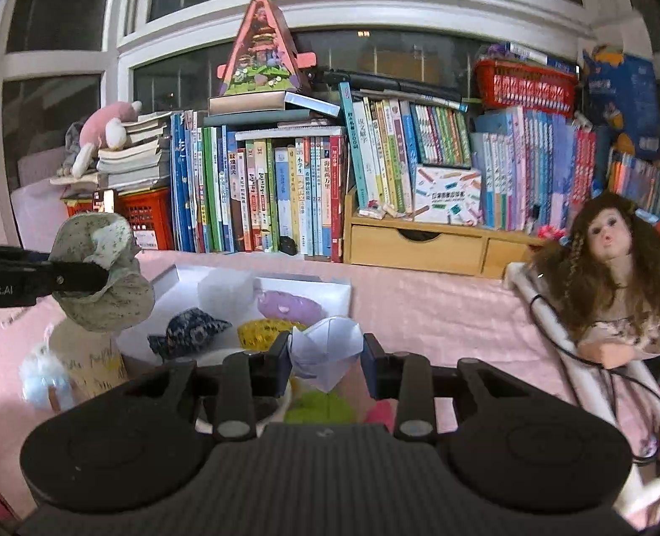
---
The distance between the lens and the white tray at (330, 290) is 44.9 cm.
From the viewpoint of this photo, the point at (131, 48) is 62.9 cm away.
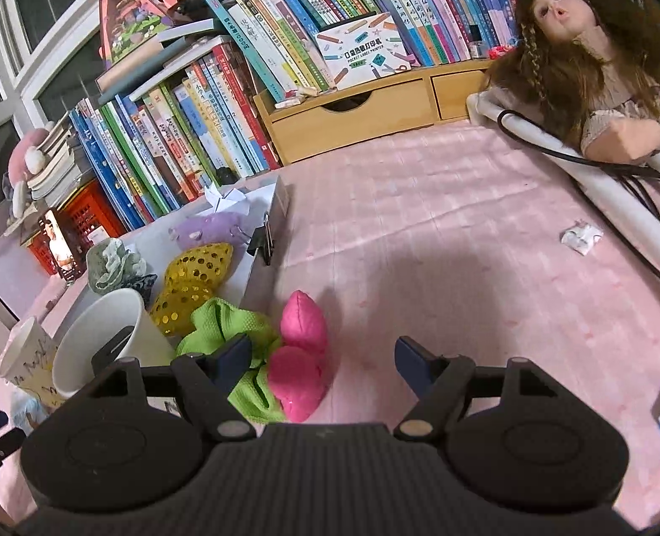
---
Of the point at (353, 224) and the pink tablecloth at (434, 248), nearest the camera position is the pink tablecloth at (434, 248).
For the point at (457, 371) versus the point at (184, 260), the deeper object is the point at (184, 260).
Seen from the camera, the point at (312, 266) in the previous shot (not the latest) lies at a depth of 55.8 cm.
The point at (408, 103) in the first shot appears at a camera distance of 49.9 cm.
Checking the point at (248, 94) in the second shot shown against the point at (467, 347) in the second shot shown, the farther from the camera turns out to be the point at (248, 94) in the second shot shown.
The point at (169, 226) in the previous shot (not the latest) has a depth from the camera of 60.1 cm.
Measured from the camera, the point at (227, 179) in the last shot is 53.1 cm away.
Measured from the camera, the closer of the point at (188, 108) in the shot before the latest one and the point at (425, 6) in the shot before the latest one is the point at (425, 6) in the shot before the latest one.
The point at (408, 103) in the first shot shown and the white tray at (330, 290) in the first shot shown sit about 36.3 cm from each other.
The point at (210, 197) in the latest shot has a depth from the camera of 30.9 cm.
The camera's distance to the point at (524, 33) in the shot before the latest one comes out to 45.0 cm.
